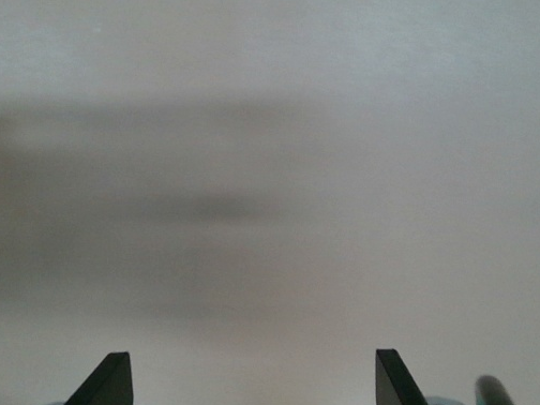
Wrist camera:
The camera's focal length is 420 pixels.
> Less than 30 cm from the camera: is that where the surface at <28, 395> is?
Nope.
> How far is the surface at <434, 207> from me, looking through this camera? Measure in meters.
It's 0.464 m away.
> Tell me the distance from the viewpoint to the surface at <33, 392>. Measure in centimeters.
61.8 cm or so.
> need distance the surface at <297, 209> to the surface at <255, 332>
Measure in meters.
I'd say 0.179 m.
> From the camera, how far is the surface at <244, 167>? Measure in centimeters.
About 47.8 cm from the camera.
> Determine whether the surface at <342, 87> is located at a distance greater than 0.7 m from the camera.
Nope.
